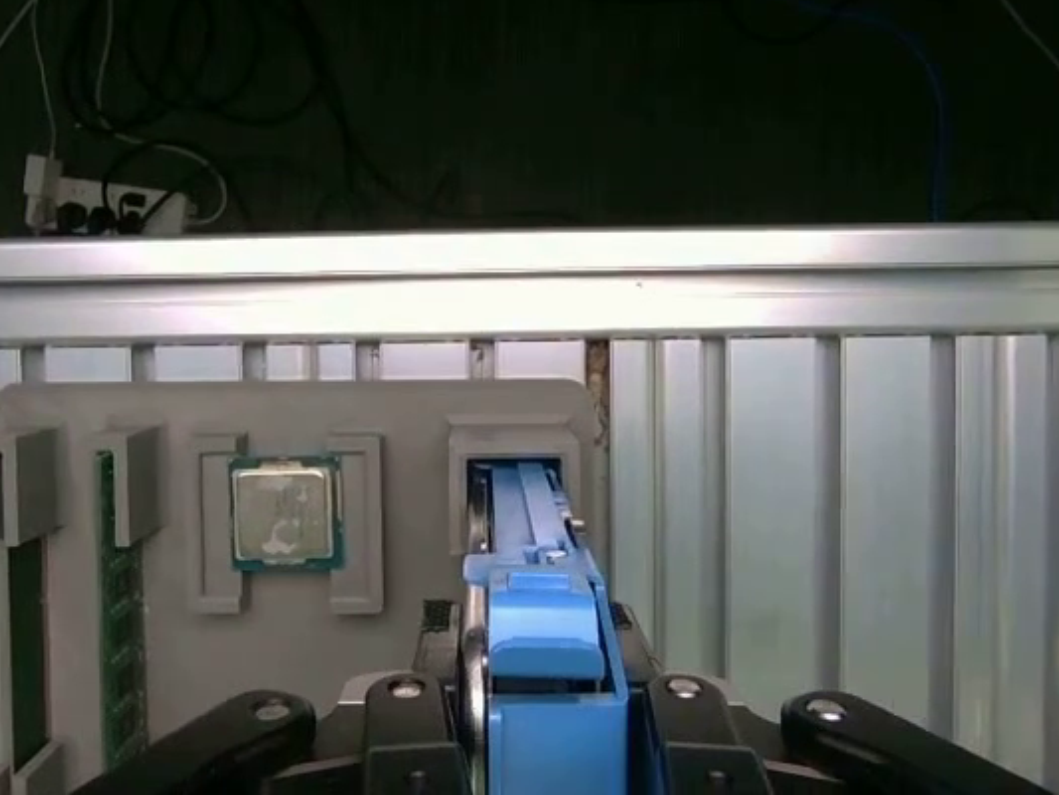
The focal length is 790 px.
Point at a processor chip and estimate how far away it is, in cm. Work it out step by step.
Position in the image: (285, 497)
Endpoints: (284, 460), (287, 567)
Size in pixels = sqrt((287 - 284)^2 + (567 - 460)^2) = 107 px
True size ≈ 3.5 cm
Depth = focal length * true size / size in pixels = 790 * 3.5 / 107 = 25.8 cm
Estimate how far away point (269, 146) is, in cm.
108.9
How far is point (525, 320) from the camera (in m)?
0.271
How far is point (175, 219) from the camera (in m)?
1.071
